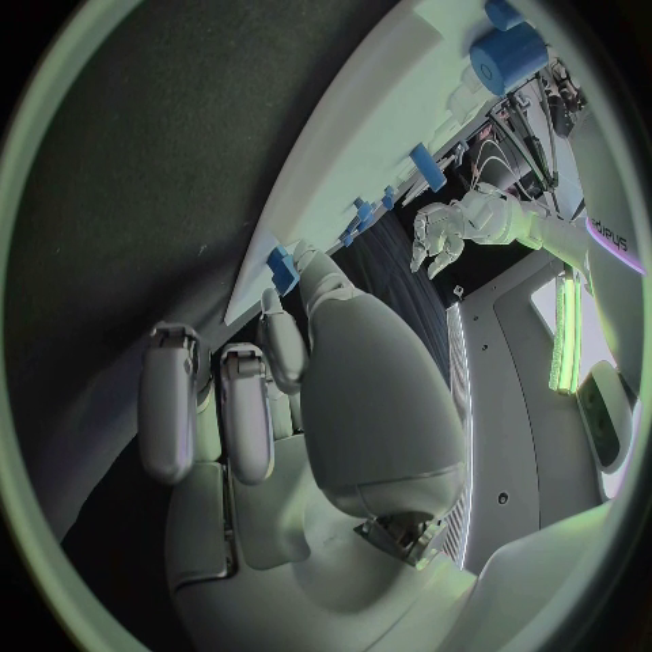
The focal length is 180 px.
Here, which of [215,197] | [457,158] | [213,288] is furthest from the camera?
[457,158]

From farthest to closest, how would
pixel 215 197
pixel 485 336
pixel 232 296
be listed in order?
1. pixel 485 336
2. pixel 232 296
3. pixel 215 197

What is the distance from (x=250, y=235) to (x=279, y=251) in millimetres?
26

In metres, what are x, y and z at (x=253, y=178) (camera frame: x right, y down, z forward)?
(-0.031, -0.054, 0.070)

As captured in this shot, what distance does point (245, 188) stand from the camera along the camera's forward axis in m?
0.071

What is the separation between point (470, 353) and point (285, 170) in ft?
8.444

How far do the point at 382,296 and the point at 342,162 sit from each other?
104.2 centimetres

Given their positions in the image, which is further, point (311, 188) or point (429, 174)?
point (429, 174)

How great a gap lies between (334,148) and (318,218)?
0.159 ft

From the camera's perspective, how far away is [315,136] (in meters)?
0.065

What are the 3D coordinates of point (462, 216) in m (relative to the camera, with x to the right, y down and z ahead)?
(0.300, -0.186, 0.294)

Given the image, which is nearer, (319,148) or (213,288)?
(319,148)

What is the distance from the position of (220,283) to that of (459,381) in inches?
90.09

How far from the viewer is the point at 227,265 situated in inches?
4.32

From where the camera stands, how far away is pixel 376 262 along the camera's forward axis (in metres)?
1.161

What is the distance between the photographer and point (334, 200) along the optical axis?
0.108m

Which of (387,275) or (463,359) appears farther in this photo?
(463,359)

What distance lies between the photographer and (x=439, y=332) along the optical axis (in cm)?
190.1

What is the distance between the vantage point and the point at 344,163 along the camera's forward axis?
0.074m

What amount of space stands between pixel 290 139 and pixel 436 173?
133 mm

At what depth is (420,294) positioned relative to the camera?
5.701ft

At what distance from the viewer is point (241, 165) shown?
58mm

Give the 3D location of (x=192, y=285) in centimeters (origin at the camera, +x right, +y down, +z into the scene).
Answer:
(-7.6, -1.9, 9.1)
